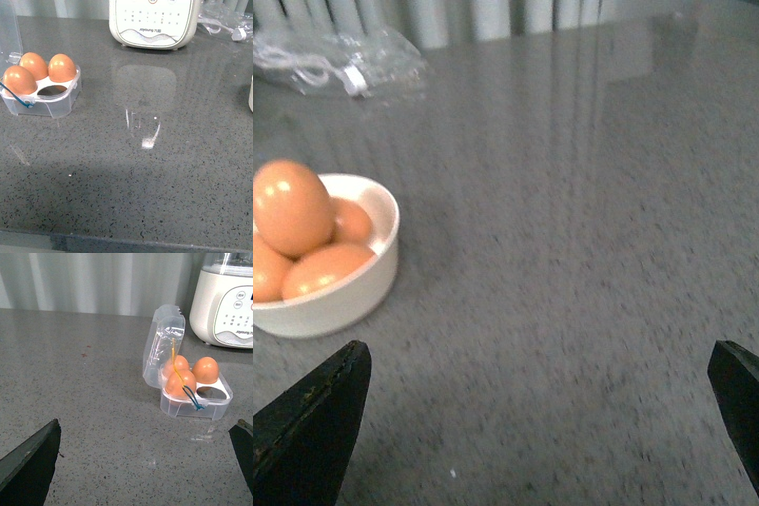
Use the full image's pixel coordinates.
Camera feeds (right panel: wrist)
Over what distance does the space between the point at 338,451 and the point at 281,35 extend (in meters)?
0.617

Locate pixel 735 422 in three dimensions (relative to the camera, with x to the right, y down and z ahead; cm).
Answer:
(4.9, 3.6, 8.9)

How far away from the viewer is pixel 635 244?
0.291m

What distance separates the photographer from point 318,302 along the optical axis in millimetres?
210

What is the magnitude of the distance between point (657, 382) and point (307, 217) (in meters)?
0.205

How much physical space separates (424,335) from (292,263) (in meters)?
0.089

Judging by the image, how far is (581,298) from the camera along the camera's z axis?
0.256 metres

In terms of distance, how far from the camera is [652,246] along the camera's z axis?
0.948 ft

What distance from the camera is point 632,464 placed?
184 millimetres

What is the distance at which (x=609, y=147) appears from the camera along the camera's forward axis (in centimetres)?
39.1

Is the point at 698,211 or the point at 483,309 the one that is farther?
the point at 698,211

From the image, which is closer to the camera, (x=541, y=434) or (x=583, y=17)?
(x=541, y=434)

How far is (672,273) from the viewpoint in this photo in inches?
10.57

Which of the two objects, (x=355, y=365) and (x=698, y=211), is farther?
(x=698, y=211)

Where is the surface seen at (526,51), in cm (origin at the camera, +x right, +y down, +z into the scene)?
(2.9, -29.1, 60.7)

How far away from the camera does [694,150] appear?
378 mm

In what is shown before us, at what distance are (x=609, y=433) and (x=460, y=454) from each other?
2.74 inches
